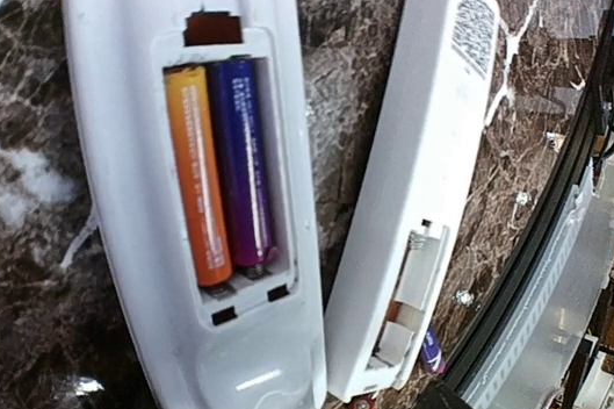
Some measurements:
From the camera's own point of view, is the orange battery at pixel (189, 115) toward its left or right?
Left

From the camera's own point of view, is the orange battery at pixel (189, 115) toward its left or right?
Left

